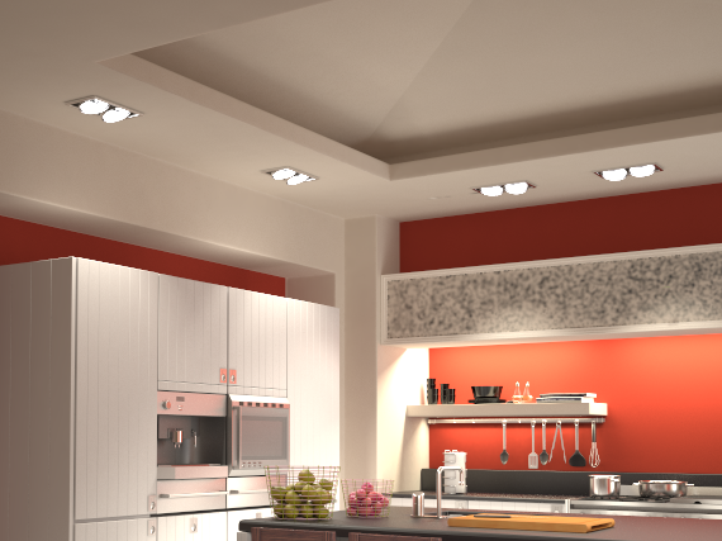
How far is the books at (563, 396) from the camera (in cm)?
783.3
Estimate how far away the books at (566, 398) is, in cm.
782.5
